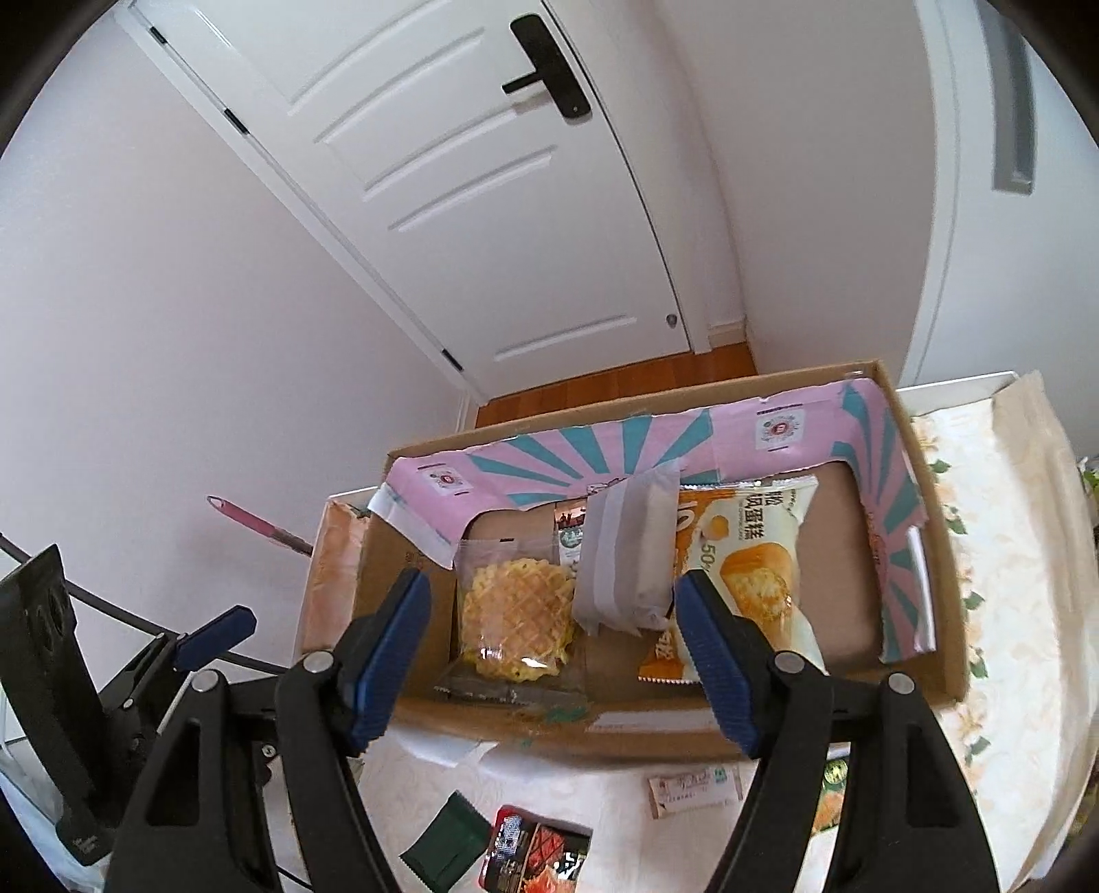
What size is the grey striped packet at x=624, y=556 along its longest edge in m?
0.090
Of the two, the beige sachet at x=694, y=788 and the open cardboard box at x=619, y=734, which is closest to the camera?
open cardboard box
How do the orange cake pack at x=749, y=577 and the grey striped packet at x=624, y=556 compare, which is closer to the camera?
orange cake pack
